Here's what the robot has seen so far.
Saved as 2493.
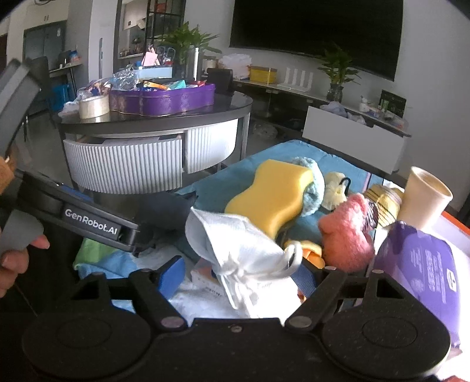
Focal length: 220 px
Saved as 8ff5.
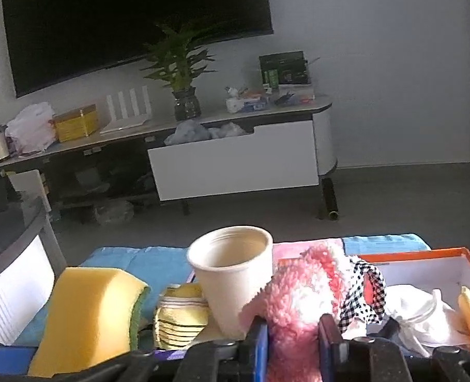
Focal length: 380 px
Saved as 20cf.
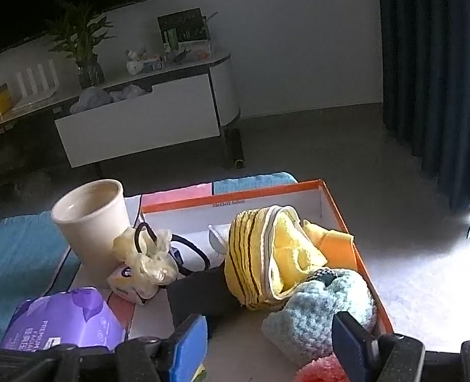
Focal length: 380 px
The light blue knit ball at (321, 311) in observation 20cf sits two hundred forty-seven millimetres from the camera.
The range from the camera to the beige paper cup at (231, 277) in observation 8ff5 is three hundred forty millimetres.
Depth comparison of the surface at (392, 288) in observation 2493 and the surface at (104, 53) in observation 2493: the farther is the surface at (104, 53) in observation 2493.
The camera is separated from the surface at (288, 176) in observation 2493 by two hundred forty-four millimetres.
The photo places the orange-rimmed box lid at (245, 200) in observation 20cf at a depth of four hundred thirty-seven millimetres.
